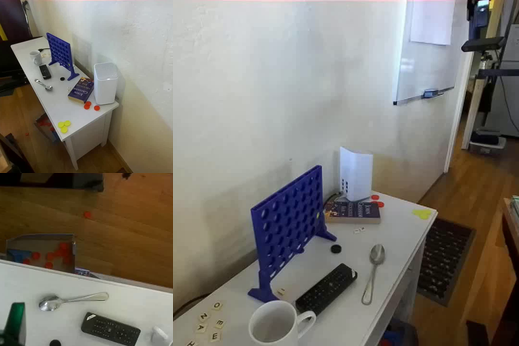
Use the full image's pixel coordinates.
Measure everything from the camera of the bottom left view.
Operator: Which is at less depth: the spot at x=44, y=308 or the spot at x=125, y=249?
Robot: The spot at x=44, y=308.
Operator: What's the distance to the remote near x=110, y=330 from the camera position, in cm?
Robot: 75.8 cm.
Operator: Estimate how far the spoon near x=51, y=303 lies from the spot at x=45, y=342 in the physical scene. Use cm.
Robot: 11.8 cm.
Operator: How far back from the lens is the spoon near x=51, y=303, in cm?
Robot: 70.7 cm.
Operator: I need to know: is the spot at x=162, y=245 over 90 cm from the camera? Write 1 for yes and 0 for no.
Robot: 1
Operator: how much farther is the spot at x=41, y=235 compared to the spot at x=45, y=342
Use cm.
Robot: 46.5 cm.
Operator: Are the camera and the spot at x=168, y=319 less than 50 cm apart? Write 1 for yes and 0 for no.
Robot: 0
